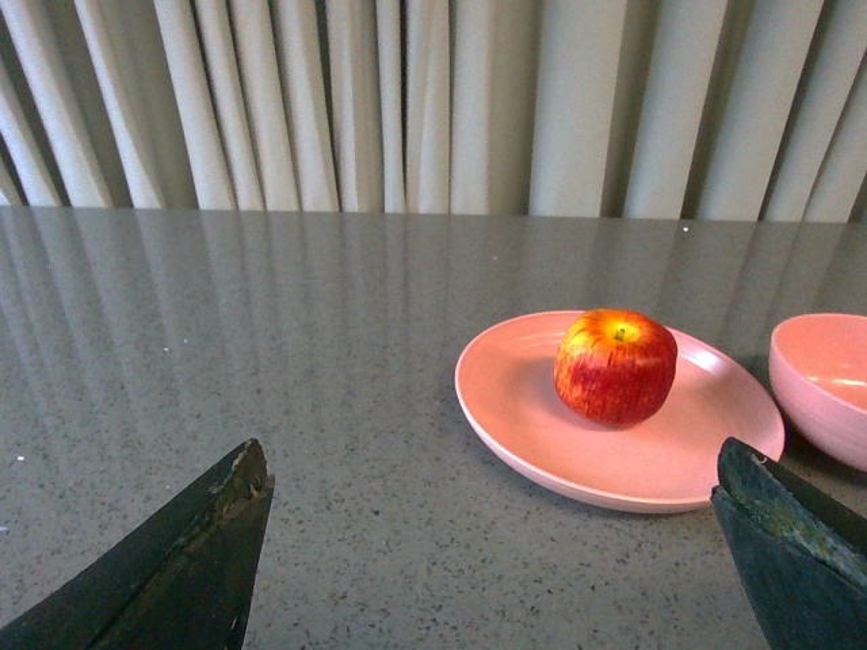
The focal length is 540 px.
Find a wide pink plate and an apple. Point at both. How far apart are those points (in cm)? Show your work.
Wide pink plate: pixel (654, 466), depth ~ 30.9 cm
Apple: pixel (615, 362), depth ~ 30.2 cm
Difference in the image plane ~ 6.5 cm
Depth difference = 30.9 - 30.2 = 0.7 cm
Straight-line distance = sqrt(difference in the image plane**2 + depth difference**2) = sqrt(6.5**2 + 0.7**2) = 6.5 cm
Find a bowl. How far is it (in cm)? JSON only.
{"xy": [817, 359], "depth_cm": 36.5}
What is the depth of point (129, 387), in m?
0.378
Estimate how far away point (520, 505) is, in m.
0.288
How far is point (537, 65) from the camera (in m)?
0.655
